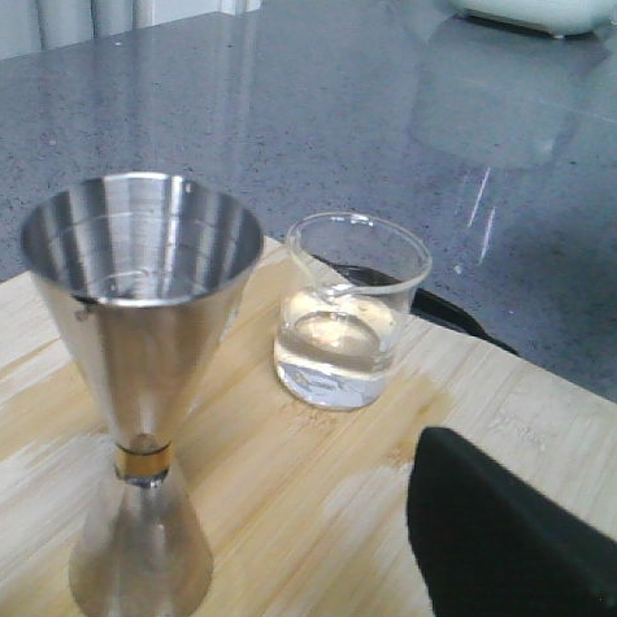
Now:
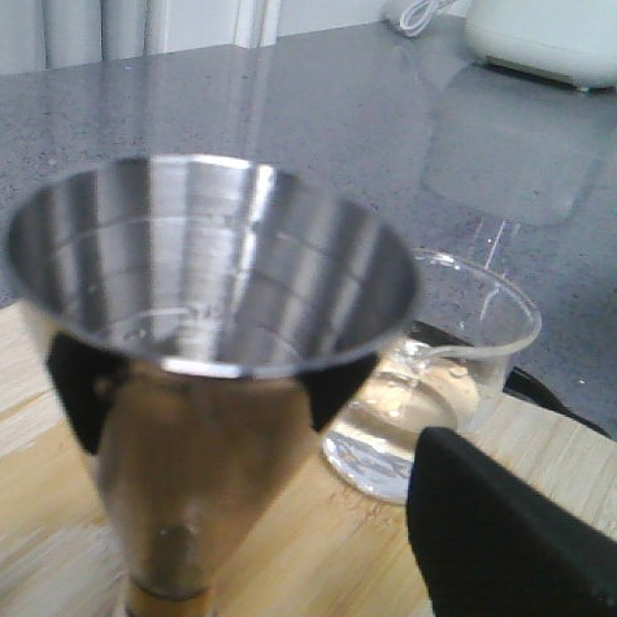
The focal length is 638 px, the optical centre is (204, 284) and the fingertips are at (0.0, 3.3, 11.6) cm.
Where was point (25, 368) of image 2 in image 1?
[40, 321]
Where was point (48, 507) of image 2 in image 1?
[64, 422]
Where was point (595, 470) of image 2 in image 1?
[499, 381]
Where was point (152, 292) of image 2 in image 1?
[115, 262]
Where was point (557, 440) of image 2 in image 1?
[472, 359]
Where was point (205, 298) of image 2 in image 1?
[150, 263]
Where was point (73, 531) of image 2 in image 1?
[83, 438]
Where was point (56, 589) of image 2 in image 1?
[73, 476]
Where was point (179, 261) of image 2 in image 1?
[130, 240]
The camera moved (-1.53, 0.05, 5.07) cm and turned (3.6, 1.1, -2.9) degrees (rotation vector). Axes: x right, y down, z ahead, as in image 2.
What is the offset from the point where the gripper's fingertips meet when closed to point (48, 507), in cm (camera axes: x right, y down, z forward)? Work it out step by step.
In image 1: (64, 422)
Lens distortion: small
Corrected for the turn = (64, 422) rotated by (-3.6, -1.1, 2.9) degrees = (41, 458)
Shift in y = 458 - 507 = -49 px
Pixels from centre = 458 - 284 = 174 px
Depth = (focal length × move down - pixels from centre × move ahead) / shift = (638 × 0.05 - 174 × 5.07) / (-49) = (31.9 - 882.18) / (-49) = -850.28 / (-49) = 17.4 cm
Right of the camera = (x - centre x) × depth / focal length = (48 - 204) × 17.4 / 638 = -4.3 cm
Down from the camera = (y - centre y) × depth / focal length = (507 - 284) × 17.4 / 638 = 6.1 cm
Offset = (right, down, depth) - fingertips = (-4.3, 6.1, 17.4) - (0.0, 3.3, 11.6) = (-4.3, 2.8, 5.8) cm
If I closed now, would that point be between the fingertips? no
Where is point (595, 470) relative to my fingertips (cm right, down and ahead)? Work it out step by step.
In image 1: (499, 381)
Lens distortion: small
Corrected for the turn = (499, 381) rotated by (-3.6, -1.1, 2.9) degrees = (481, 436)
Shift in x = 481 - 595 = -114 px
Pixels from centre = 481 - 204 = 277 px
Depth = (focal length × move right - pixels from centre × move ahead) / shift = (638 × (-1.53) - 277 × 5.07) / (-114) = (-976.14 - 1404.39) / (-114) = -2380.53 / (-114) = 20.9 cm
Right of the camera ≈ 12.6 cm
Down from the camera ≈ 6.0 cm
Offset = (right, down, depth) - fingertips = (12.6, 6.0, 20.9) - (0.0, 3.3, 11.6) = (12.6, 2.7, 9.3) cm
If I closed now, would that point be between the fingertips? no
